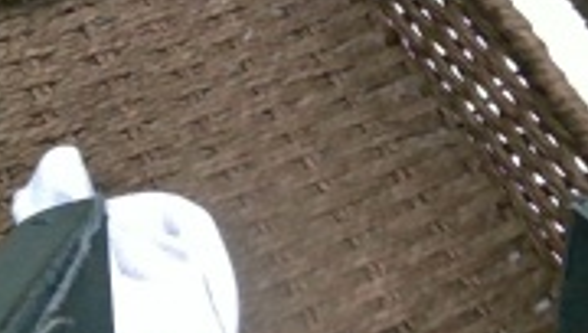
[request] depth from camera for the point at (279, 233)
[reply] Depth: 25.6 centimeters.
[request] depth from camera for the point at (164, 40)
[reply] Depth: 27.8 centimeters.
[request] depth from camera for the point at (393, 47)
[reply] Depth: 29.7 centimeters.
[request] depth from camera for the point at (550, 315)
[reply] Depth: 26.2 centimeters.
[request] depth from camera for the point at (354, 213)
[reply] Depth: 26.5 centimeters.
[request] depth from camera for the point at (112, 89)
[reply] Depth: 26.5 centimeters.
